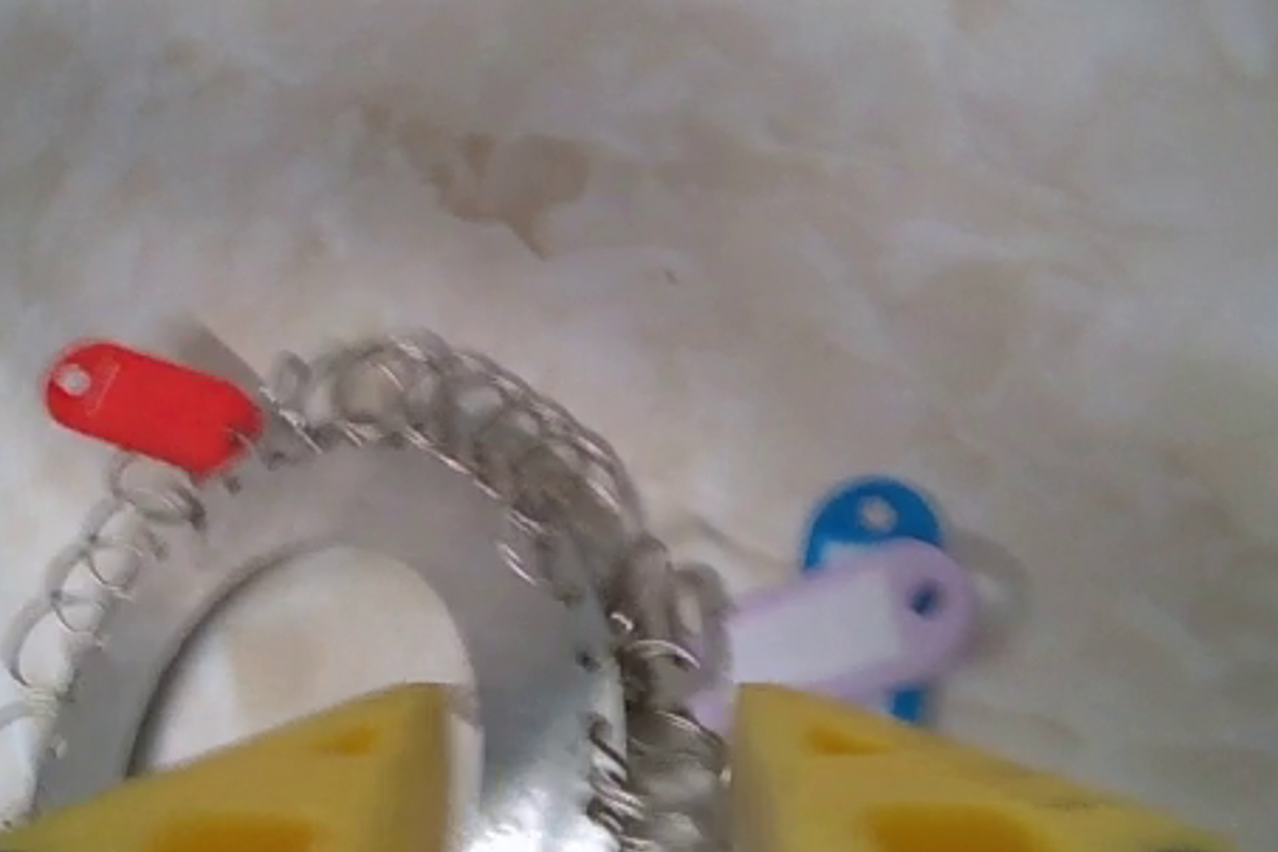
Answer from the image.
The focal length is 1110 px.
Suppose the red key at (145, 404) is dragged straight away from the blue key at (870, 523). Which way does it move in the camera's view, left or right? Left
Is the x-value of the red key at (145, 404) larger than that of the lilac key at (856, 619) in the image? No
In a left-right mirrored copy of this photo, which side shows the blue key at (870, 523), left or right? Left
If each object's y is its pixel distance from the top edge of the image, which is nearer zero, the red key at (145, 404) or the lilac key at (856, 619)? The red key
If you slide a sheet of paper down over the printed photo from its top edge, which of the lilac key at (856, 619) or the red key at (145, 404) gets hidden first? The red key
